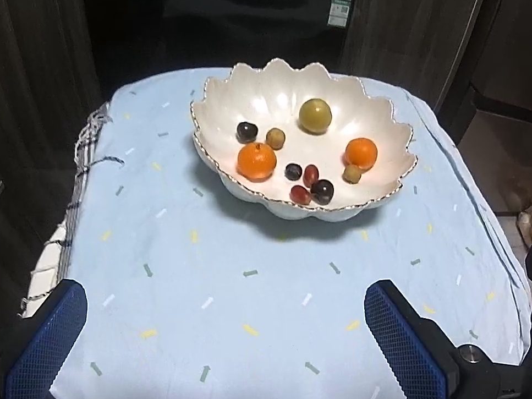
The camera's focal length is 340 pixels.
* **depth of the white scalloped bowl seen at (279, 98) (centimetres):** 49
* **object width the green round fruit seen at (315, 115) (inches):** 2
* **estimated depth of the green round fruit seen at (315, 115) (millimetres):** 442
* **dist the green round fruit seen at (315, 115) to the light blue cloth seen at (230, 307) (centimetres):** 28
